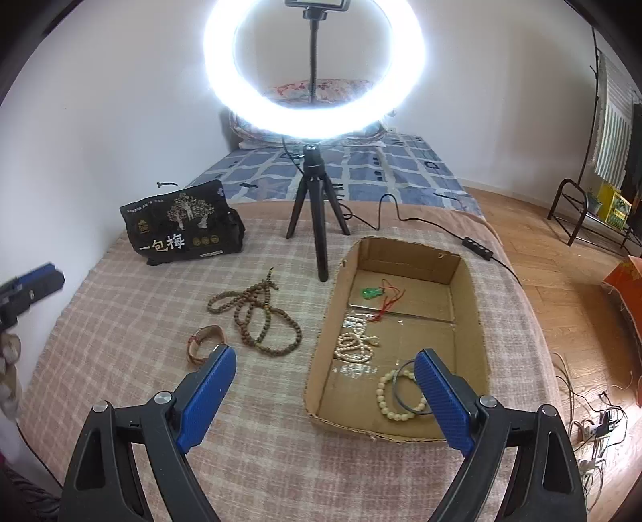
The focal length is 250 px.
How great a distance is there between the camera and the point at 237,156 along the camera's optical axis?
998 millimetres

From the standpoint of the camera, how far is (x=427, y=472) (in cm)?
18.2

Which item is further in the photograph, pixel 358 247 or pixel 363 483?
pixel 358 247

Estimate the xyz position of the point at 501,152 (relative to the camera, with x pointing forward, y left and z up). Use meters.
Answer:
(1.226, -1.256, 0.891)

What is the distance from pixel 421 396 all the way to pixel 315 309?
185 millimetres

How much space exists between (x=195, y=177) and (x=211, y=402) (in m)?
1.031

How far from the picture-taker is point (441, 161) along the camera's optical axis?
912 millimetres

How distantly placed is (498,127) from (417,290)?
5.406 feet

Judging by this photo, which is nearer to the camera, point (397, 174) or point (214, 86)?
point (214, 86)

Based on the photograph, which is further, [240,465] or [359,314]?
[359,314]

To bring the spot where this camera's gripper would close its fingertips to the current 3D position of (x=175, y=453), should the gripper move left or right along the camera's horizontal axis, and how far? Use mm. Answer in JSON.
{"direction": "left", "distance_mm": 41}

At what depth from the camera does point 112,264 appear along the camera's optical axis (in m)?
0.443

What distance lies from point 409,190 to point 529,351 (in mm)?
536

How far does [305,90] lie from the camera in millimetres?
833

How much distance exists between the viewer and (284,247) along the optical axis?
45.5 centimetres

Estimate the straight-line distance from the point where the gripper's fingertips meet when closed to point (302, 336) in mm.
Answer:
192

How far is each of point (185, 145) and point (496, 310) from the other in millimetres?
1076

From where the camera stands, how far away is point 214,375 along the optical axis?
0.086m

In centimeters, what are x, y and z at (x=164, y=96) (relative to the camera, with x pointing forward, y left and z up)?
(54.1, 55.0, 63.4)

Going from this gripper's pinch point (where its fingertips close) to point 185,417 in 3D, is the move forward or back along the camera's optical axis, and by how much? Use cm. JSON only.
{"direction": "back", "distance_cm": 6.8}

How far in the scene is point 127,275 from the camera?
1.357 feet

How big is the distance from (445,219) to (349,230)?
23.4 cm

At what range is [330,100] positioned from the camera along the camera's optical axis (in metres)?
0.847

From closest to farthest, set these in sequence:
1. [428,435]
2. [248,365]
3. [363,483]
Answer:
[363,483] → [428,435] → [248,365]

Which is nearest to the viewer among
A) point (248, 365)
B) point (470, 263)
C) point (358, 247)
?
point (248, 365)

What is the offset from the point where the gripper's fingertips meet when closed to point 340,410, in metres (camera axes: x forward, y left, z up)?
(0.109, -0.018, -0.105)

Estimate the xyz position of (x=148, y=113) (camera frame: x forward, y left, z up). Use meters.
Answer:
(0.507, 0.564, 0.534)
